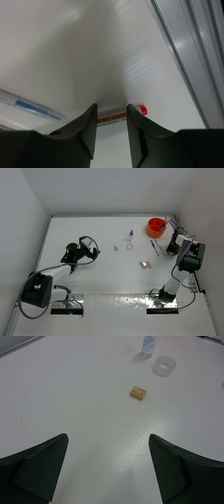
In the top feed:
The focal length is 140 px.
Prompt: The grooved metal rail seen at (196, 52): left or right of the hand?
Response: Right

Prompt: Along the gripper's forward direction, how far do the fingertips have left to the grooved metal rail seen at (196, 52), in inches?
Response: 1.4 inches

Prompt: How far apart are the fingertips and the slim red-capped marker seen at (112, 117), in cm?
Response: 1.6 centimetres

